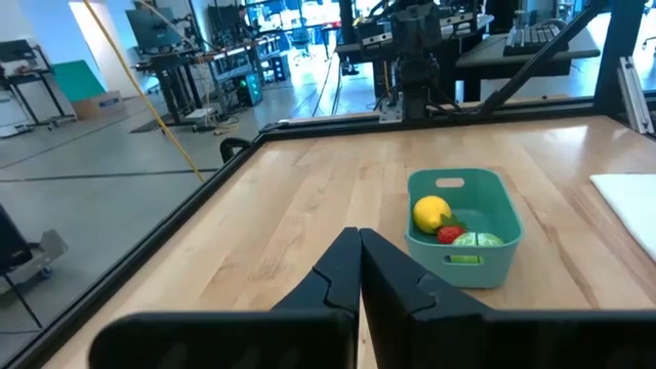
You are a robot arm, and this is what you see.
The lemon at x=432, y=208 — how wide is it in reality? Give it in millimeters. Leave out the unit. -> 36
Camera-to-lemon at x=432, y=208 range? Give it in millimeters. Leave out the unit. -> 370
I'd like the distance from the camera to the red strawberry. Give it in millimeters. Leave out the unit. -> 345
